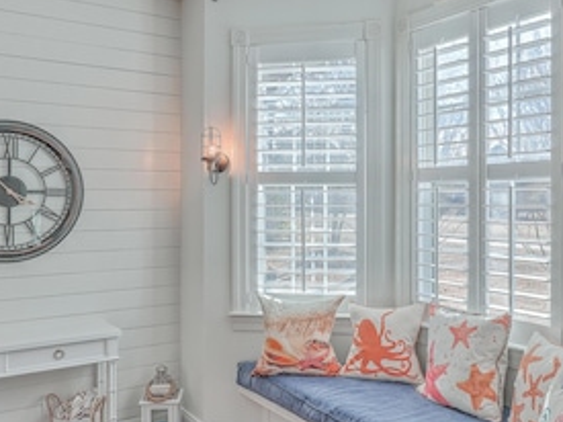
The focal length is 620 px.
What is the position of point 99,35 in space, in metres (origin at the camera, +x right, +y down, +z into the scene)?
(-1.02, -0.99, 3.58)

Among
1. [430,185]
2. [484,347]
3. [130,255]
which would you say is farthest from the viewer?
[130,255]

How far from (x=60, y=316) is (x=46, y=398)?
0.44 m

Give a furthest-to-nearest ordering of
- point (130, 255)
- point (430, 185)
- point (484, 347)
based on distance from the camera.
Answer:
point (130, 255) → point (430, 185) → point (484, 347)

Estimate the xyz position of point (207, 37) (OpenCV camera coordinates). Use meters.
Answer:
(-0.41, -0.98, 3.55)

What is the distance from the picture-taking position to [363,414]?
264 centimetres

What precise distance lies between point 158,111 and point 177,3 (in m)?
0.67

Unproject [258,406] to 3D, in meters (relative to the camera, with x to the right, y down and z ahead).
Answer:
(-0.12, 1.10, 3.51)

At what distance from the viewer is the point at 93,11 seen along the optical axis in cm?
356

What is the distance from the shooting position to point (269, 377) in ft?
10.6

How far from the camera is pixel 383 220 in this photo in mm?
3334

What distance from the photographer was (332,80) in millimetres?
3384

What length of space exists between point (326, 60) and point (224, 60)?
592mm

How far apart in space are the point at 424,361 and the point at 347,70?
1585 mm

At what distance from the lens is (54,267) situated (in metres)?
3.48

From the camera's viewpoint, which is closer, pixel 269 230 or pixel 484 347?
pixel 484 347

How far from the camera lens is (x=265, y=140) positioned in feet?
11.5

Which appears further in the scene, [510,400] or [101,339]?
[101,339]

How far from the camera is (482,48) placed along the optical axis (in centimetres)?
285

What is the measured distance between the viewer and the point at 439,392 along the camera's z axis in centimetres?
273

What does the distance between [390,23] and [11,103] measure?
205 cm

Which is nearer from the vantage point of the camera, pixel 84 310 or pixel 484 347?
pixel 484 347

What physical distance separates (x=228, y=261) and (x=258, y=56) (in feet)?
3.84
